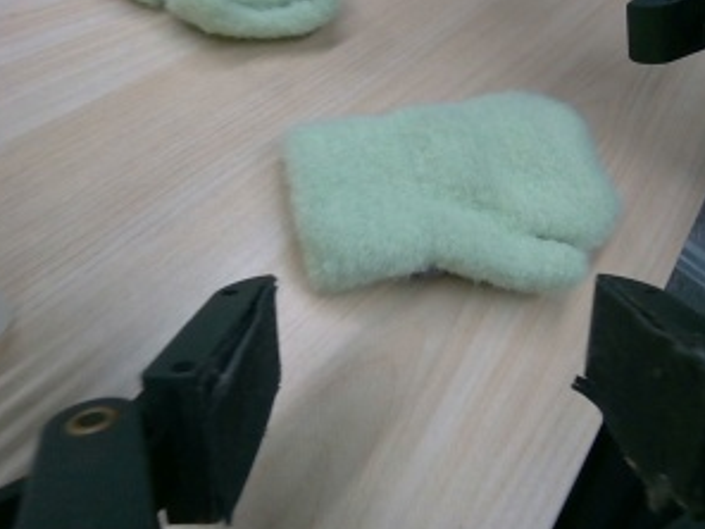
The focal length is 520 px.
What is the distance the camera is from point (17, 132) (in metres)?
0.163

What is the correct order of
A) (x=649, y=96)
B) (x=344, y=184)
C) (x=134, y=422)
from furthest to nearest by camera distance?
(x=649, y=96) > (x=344, y=184) > (x=134, y=422)

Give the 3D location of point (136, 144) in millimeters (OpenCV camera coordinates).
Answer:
(-68, -38, 170)

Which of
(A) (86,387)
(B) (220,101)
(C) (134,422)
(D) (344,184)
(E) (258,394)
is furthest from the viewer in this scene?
(B) (220,101)

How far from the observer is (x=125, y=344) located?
138 mm

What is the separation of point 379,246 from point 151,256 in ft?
0.213

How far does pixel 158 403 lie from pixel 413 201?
0.105 metres

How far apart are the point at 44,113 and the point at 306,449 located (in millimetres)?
131

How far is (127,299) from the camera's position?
0.474 feet

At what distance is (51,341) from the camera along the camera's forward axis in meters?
0.135

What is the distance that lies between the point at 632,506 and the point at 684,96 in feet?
0.684

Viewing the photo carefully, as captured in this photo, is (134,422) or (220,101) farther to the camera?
(220,101)

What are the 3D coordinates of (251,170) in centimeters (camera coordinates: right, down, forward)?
(-3.3, -3.1, 17.5)

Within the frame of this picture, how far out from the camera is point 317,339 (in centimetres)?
14.9

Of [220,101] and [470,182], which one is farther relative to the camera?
[220,101]

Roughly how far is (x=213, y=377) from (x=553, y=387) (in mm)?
121

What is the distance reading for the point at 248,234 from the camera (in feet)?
0.532

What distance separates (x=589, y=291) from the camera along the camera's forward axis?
0.587ft

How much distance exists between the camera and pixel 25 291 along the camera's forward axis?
140 millimetres

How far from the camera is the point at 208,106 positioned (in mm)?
184

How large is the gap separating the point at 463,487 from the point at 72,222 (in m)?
0.131

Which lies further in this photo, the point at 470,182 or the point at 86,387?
the point at 470,182

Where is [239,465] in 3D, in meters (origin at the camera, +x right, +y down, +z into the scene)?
(-0.017, 0.030, 0.078)
